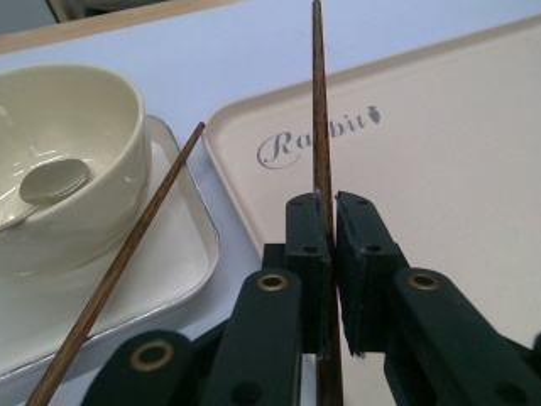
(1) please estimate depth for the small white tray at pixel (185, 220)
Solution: 21.7 cm
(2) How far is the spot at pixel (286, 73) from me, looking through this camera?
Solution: 31.4 cm
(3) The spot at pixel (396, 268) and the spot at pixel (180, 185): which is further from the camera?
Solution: the spot at pixel (180, 185)
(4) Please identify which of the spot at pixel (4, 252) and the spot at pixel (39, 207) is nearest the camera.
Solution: the spot at pixel (4, 252)
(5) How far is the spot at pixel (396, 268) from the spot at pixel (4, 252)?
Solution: 14.6 cm
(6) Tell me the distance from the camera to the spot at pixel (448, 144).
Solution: 24.7 cm
